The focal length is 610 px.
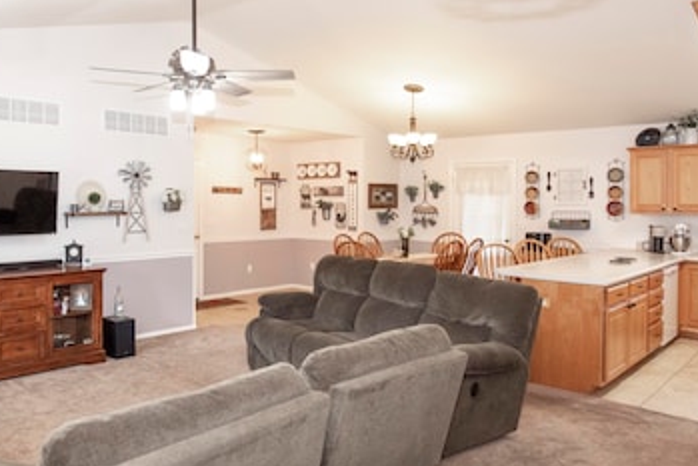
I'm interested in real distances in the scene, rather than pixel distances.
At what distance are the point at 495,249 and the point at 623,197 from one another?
61.8 inches

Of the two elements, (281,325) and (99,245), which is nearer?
(281,325)

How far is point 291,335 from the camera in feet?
13.8

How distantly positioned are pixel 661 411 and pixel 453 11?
3.52 metres

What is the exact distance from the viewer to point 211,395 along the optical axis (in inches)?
66.2

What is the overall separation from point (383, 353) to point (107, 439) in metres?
1.03

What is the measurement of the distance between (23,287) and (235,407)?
3.92 metres

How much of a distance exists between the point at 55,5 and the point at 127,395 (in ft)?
10.0

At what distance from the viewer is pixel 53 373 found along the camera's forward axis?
5.00 m

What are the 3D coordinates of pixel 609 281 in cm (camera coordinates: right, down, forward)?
(182, 33, 459)

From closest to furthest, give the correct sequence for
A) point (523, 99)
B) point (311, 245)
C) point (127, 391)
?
point (127, 391), point (523, 99), point (311, 245)

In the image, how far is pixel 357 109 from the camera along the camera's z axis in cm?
832

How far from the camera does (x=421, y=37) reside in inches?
236

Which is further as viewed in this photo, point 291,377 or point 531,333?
point 531,333

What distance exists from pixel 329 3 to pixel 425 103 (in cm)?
241

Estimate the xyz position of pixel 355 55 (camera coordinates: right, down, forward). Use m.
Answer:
(0.05, -1.97, 6.68)

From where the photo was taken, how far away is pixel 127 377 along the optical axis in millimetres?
4967

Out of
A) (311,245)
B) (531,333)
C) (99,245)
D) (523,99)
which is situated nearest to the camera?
(531,333)

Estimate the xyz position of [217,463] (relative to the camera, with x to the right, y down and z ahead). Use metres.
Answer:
(-0.34, 0.58, 1.56)

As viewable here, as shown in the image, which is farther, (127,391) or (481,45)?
(481,45)

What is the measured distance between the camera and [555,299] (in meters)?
4.78

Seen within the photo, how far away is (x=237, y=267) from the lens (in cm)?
904

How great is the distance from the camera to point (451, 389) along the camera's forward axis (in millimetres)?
2412
